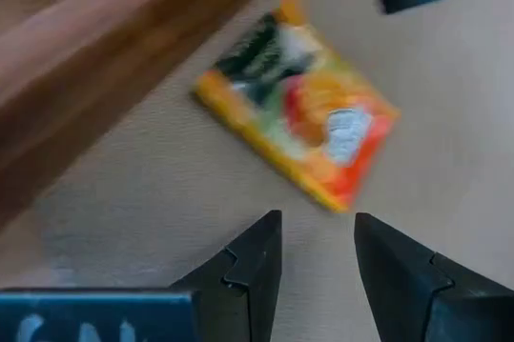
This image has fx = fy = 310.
What's the approach-axis offset to the orange tea sachet @ (299,106) from the fingertips? Measured along the approach axis, the fingertips are short of the orange tea sachet @ (299,106) by 33 mm.
camera image wise should i go up or down to be aiming at the orange tea sachet @ (299,106) In the wrist camera frame, the gripper points at the orange tea sachet @ (299,106) by going up.
What's the lateral misalignment of the orange tea sachet @ (299,106) relative to the jaws? Lining my fingers up with the orange tea sachet @ (299,106) takes a sideways move of 9 mm left.
